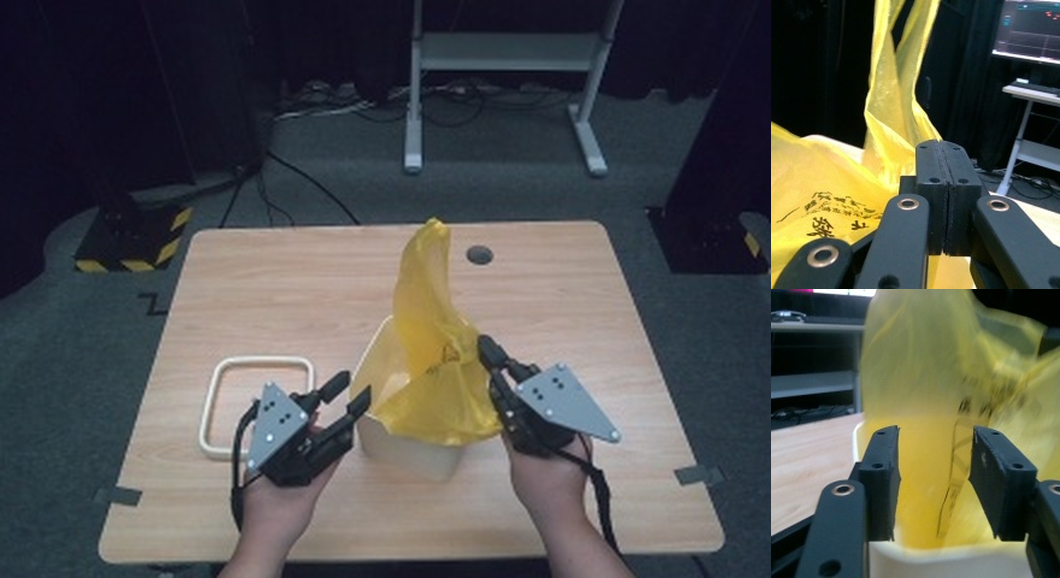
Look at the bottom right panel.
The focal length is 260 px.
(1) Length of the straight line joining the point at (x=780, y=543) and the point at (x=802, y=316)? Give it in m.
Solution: 1.817 m
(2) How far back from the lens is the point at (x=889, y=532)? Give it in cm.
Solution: 8.0 cm
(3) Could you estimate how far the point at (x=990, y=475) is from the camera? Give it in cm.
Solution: 8.8 cm
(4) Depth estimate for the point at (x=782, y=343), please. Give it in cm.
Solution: 176.1 cm
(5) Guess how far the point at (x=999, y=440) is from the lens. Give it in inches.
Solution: 3.8 in
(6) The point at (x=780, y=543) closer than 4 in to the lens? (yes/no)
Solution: yes
